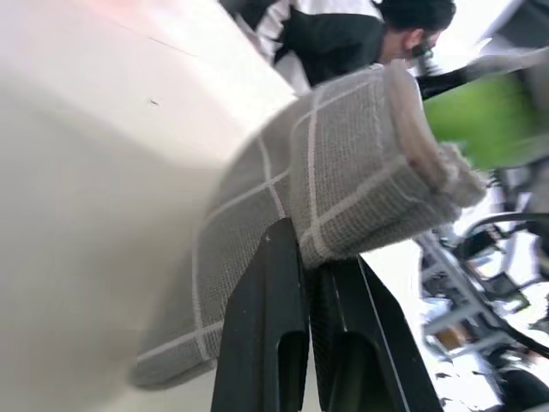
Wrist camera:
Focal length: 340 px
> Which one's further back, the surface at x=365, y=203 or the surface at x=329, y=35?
surface at x=329, y=35
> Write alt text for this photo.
Black gripper jaws hold a grey checked cloth above a pale surface, with a person and a blurry green object behind.
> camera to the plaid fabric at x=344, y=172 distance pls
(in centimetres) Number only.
7.1
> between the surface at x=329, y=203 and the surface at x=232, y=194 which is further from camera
surface at x=232, y=194
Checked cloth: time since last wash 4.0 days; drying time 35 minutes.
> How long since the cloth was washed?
The cloth was last washed 4.0 days ago.
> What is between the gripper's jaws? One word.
Cloth
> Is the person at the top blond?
No, the person's hair is dark.
